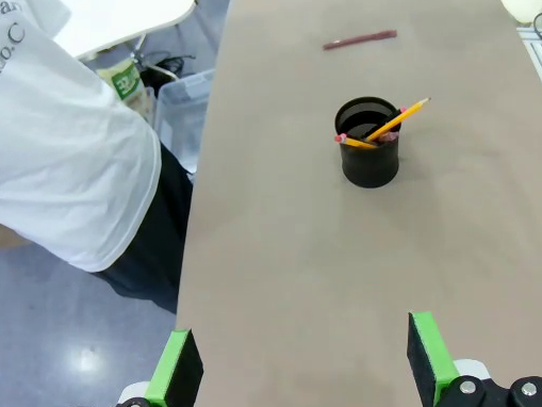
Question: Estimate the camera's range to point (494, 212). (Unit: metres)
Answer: about 0.464 metres

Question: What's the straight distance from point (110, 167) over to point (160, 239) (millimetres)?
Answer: about 221 millimetres

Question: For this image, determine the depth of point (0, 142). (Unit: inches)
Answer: about 17.1 inches

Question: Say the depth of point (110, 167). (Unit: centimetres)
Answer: about 61.1 centimetres

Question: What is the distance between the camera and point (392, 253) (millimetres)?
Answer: about 481 millimetres

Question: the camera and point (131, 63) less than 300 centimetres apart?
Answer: yep

